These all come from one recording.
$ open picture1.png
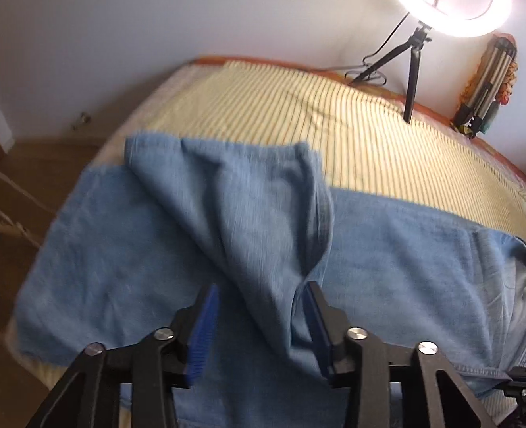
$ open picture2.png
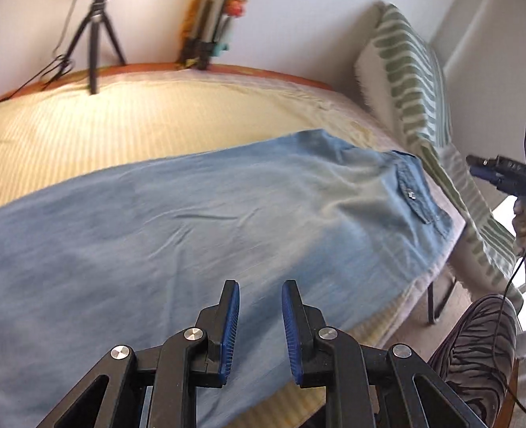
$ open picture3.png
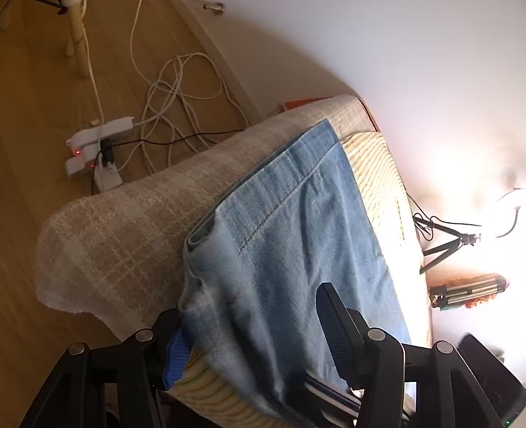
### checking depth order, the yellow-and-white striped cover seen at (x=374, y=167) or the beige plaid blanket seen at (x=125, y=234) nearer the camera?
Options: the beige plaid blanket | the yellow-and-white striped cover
the beige plaid blanket

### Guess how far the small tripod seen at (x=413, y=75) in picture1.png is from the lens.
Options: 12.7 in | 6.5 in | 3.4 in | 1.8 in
12.7 in

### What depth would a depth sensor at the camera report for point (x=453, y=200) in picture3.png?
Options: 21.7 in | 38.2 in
21.7 in

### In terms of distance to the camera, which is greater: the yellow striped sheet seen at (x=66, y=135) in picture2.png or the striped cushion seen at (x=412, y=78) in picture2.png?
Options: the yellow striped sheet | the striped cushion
the striped cushion

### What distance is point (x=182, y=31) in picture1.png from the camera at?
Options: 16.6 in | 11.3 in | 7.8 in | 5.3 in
16.6 in

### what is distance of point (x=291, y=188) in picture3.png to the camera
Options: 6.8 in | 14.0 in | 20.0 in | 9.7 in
6.8 in

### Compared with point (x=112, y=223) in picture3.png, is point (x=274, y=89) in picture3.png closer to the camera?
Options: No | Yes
No

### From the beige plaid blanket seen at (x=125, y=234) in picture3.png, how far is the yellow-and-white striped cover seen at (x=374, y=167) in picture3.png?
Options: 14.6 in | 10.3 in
14.6 in

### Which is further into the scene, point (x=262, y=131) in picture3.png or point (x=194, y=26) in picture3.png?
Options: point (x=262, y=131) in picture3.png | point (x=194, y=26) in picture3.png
point (x=194, y=26) in picture3.png

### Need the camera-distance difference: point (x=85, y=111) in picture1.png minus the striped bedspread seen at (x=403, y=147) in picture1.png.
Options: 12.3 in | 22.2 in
12.3 in

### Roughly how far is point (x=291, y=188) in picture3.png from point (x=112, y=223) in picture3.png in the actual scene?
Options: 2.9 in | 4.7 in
4.7 in

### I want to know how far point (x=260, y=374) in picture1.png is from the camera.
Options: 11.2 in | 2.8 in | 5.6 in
5.6 in

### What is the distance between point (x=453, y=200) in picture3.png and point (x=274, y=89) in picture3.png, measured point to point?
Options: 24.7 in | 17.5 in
24.7 in

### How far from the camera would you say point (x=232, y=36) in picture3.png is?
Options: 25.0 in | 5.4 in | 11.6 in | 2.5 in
25.0 in

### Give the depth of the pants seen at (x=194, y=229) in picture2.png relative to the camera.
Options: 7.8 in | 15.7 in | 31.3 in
7.8 in

